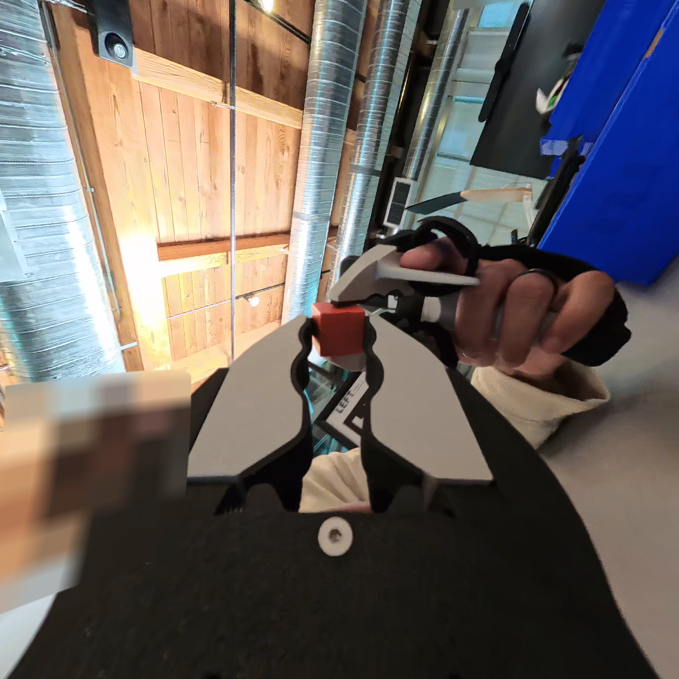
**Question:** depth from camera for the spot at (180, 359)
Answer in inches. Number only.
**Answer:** 128.2

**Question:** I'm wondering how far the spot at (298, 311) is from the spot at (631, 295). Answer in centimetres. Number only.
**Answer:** 343.8

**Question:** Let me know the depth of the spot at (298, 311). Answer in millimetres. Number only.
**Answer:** 3626

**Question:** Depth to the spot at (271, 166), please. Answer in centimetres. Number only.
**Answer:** 305.0

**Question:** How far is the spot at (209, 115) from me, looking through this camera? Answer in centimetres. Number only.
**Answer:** 235.4

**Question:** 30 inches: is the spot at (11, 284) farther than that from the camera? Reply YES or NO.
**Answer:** YES

